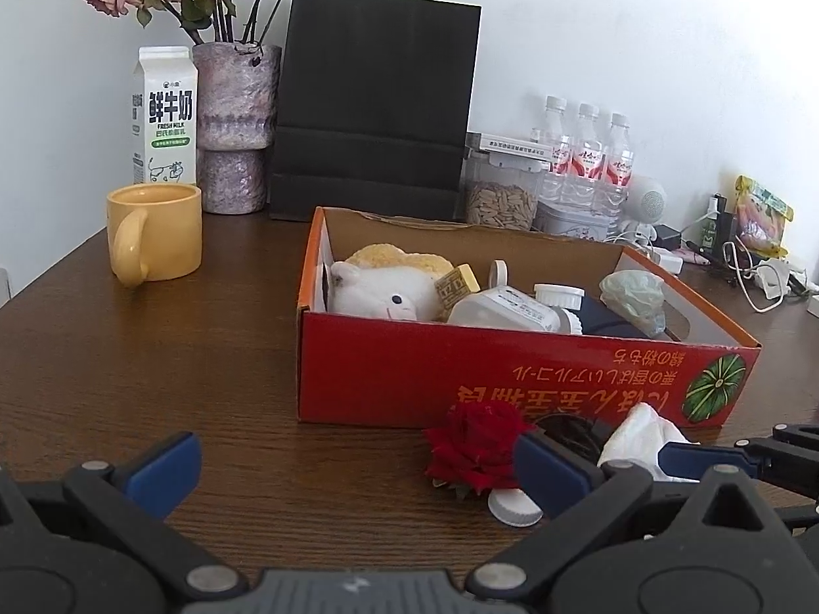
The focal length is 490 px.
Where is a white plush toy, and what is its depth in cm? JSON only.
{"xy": [362, 292], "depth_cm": 32.2}
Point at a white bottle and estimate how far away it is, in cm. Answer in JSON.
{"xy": [588, 159], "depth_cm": 69.7}
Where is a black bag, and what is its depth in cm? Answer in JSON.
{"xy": [377, 75], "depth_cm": 59.0}
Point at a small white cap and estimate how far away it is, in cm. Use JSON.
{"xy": [508, 505], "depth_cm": 21.7}
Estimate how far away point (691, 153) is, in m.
0.73
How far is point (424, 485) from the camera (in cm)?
24.2
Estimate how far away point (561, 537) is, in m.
0.07
